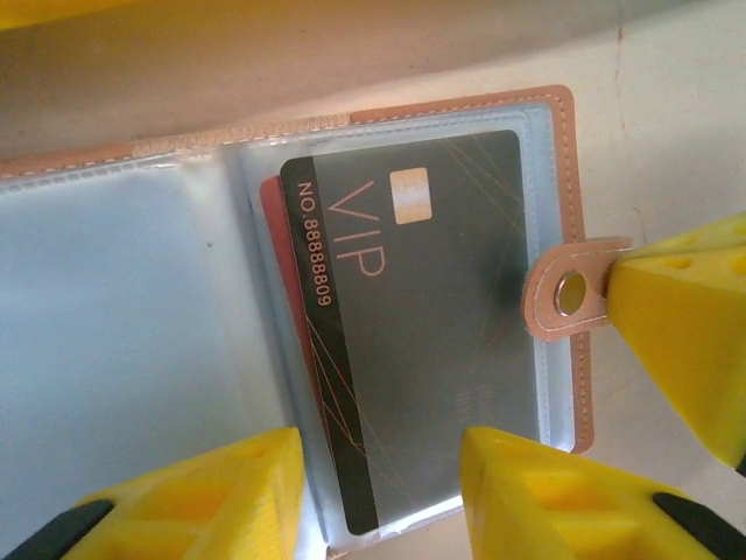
The lateral move that lines the hand up with the red card at (272, 222) is 2.1 centimeters to the left.
The TCP, moving up or down in the tool frame to center on the dark card at (420, 303), needs to go 2.3 centimeters up.
In the wrist view, the vertical jog that puts the tool tip in line with the card holder at (117, 326) is 2.8 centimeters up.
